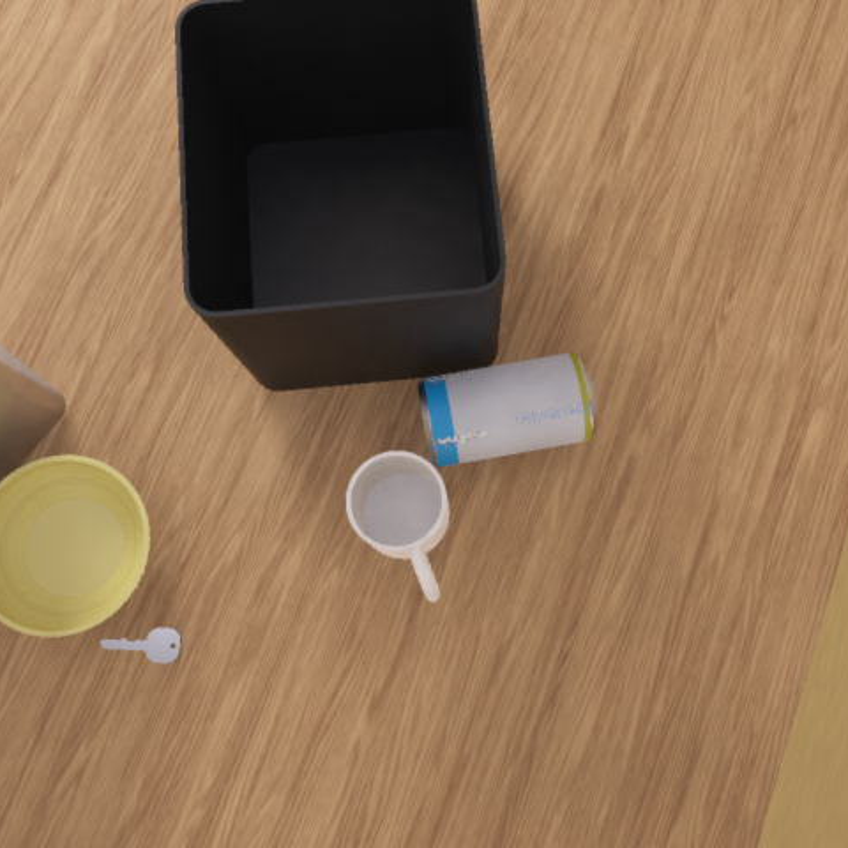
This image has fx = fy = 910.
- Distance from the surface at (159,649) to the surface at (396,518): 0.195 meters
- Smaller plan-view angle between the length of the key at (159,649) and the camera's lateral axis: 3 degrees
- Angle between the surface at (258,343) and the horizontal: 90 degrees
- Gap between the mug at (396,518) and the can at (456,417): 0.006 meters
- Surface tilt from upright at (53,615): 48 degrees
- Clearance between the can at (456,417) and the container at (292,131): 0.007 meters
